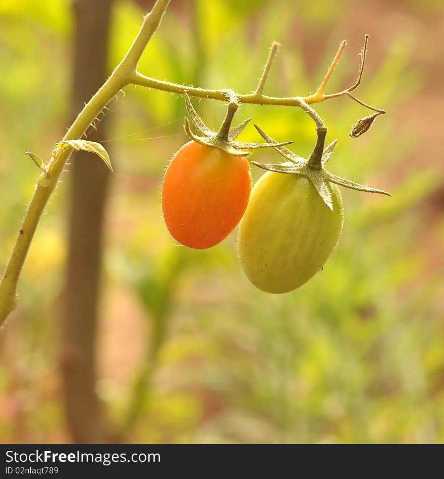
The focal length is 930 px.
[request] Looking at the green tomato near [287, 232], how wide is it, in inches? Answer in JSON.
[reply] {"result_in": 1.4}
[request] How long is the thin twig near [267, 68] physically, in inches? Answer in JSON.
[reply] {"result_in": 0.8}
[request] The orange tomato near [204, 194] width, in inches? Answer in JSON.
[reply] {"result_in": 1.2}
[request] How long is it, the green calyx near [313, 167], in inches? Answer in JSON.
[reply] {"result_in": 2.2}
